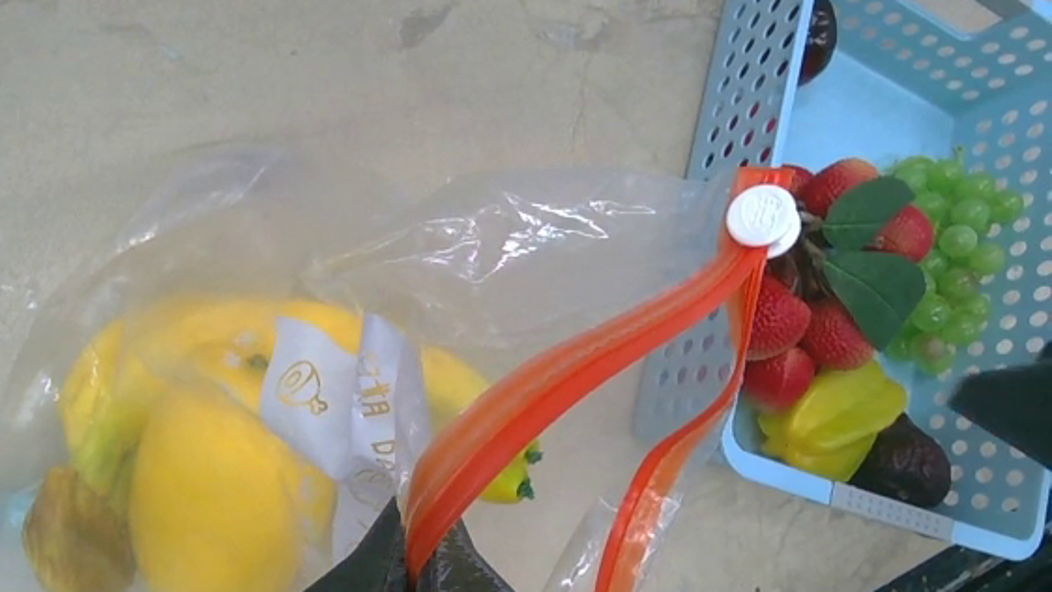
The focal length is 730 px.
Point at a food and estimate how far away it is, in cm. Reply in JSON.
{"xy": [783, 315], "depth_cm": 33.5}
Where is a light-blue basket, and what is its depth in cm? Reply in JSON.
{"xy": [912, 85], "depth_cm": 45.1}
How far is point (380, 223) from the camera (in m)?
0.340
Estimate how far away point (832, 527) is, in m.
0.428
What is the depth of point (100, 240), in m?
0.298
